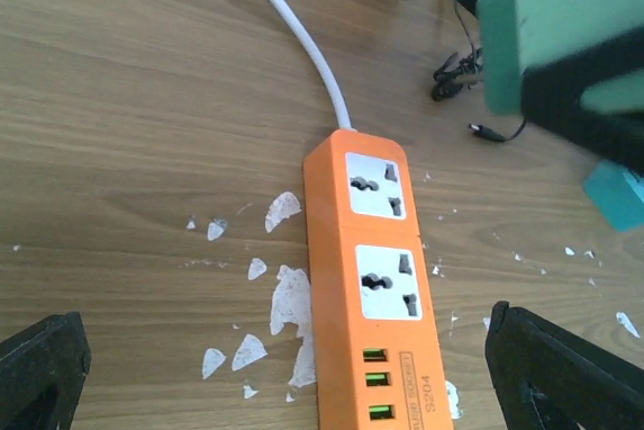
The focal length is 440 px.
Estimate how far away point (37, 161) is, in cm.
19.3
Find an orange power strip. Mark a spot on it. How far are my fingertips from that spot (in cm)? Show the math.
Where the fingertips would meet: pixel (287, 340), depth ~ 9.5 cm
Orange power strip: pixel (379, 363), depth ~ 18.6 cm
Forward = object depth - fingertip depth = 18.6 - 9.5 = 9.1 cm
Right of the fingertips ~ 4.0 cm
Down from the fingertips ~ 4.2 cm
Straight-line distance = sqrt(forward**2 + right**2 + down**2) = sqrt(9.1**2 + 4.0**2 + 4.2**2) = 10.8 cm
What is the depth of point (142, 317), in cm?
18.4
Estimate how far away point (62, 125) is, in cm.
20.4
